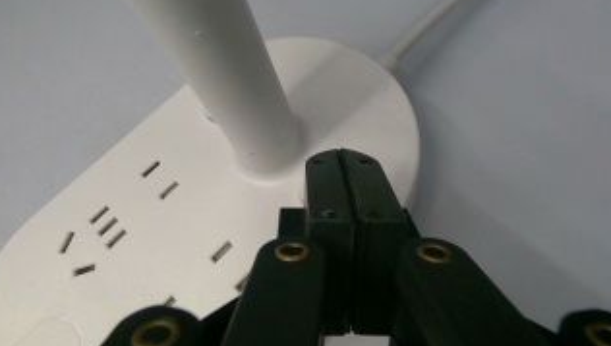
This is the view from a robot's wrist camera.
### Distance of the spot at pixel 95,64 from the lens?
22.5 centimetres.

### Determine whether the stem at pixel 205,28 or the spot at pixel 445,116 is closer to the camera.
The stem at pixel 205,28.

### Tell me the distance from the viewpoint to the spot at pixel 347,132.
14.5 centimetres.

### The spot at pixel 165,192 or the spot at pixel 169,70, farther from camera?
The spot at pixel 169,70.

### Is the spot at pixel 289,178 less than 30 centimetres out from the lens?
Yes.

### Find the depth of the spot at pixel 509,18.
18.5 centimetres.

